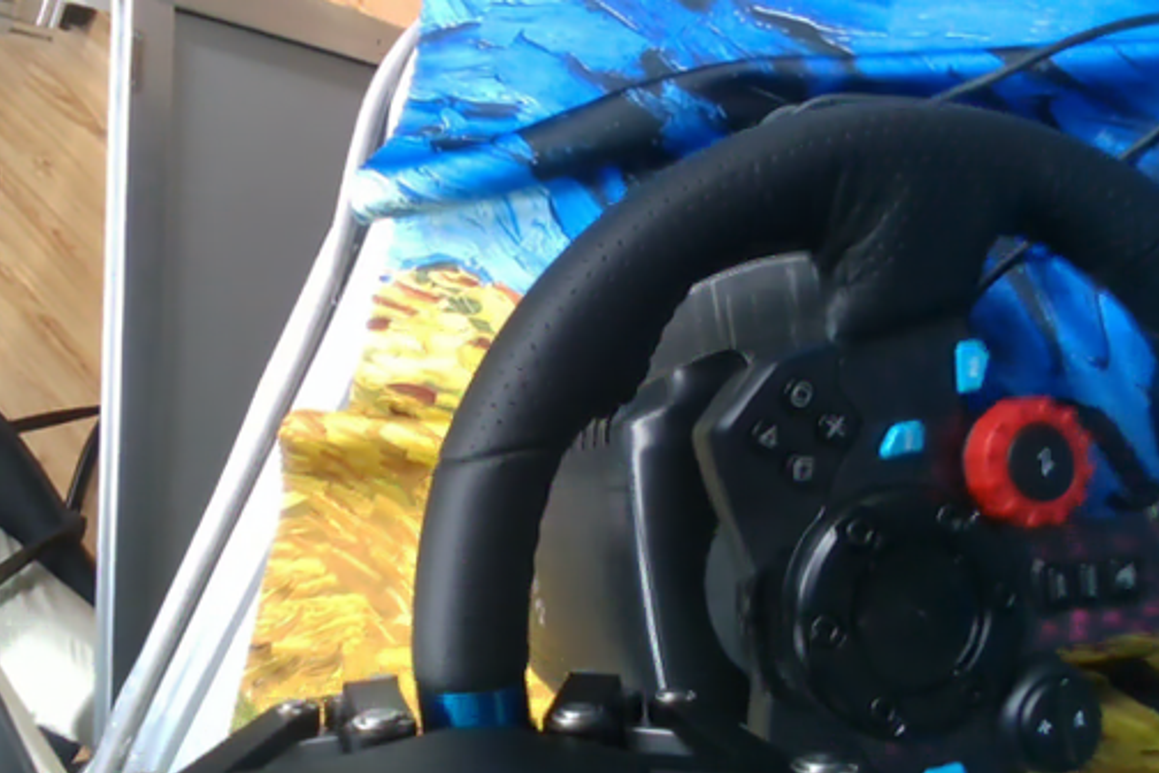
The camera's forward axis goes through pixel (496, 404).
1. The camera defines the axes x right, y down, z forward. What's the position of the red round button relative to it in centimetres?
(14.4, 1.7, 28.2)
2. Suppose the camera sits at the origin with axes x right, y down, z forward. Where, in centimetres, is the steering wheel?
(11.3, 3.6, 28.1)
